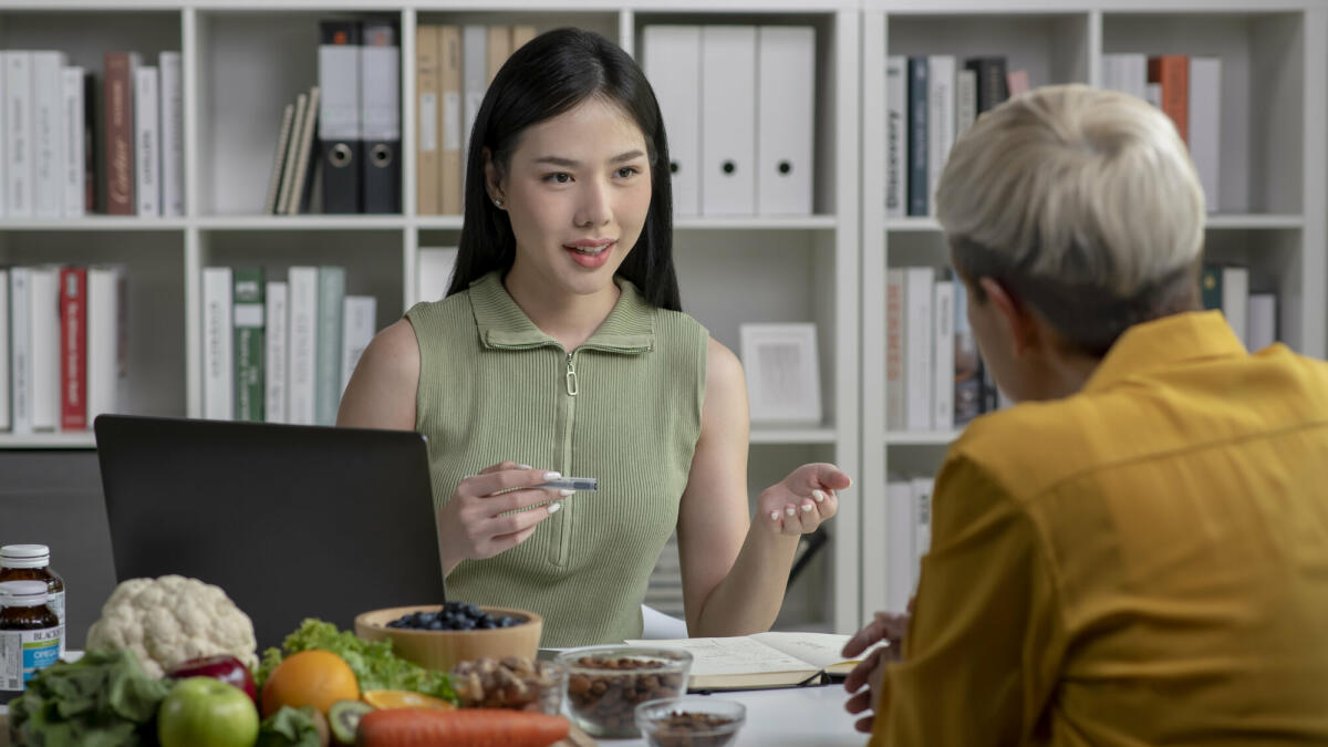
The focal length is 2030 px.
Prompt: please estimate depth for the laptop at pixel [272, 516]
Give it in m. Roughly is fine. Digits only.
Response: 1.75

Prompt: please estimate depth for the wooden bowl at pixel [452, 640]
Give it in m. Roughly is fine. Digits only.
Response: 1.65

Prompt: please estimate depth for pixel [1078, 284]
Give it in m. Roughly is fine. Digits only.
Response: 1.48

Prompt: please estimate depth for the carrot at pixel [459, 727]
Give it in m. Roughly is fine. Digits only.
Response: 1.52

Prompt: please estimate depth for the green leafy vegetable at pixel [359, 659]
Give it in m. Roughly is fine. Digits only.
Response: 1.59

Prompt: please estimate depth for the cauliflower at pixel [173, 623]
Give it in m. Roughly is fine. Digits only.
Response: 1.60

